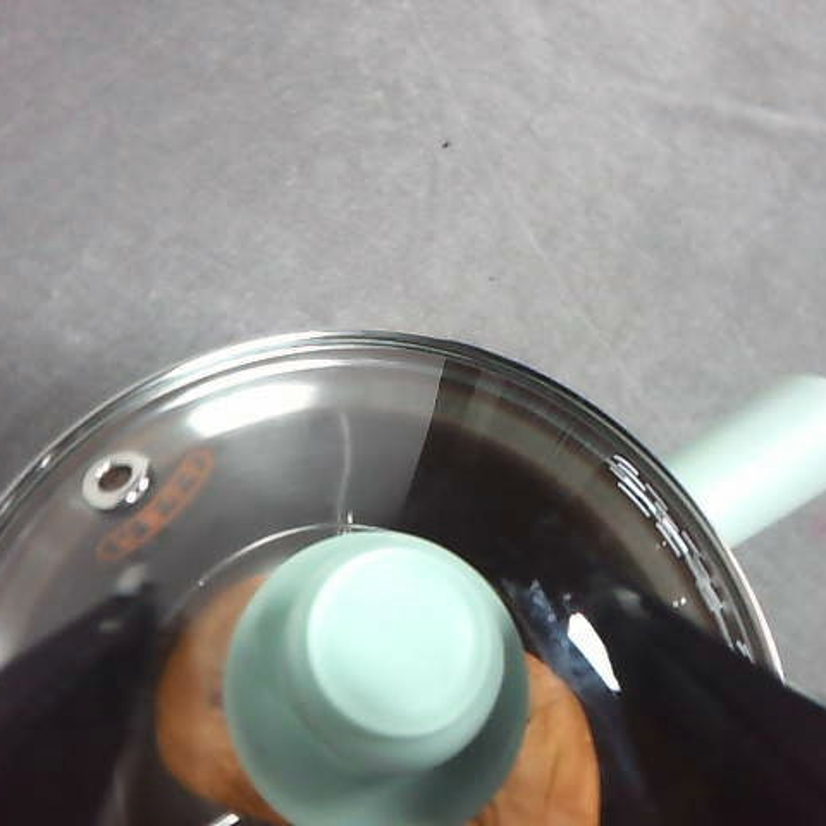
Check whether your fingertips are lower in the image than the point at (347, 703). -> no
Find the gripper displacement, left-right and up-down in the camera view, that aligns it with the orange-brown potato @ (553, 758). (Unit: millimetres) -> right by 32 and down by 42
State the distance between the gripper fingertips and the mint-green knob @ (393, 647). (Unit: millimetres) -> 19
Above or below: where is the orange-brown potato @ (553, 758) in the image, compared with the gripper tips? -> below
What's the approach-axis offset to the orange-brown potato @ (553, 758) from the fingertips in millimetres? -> 11
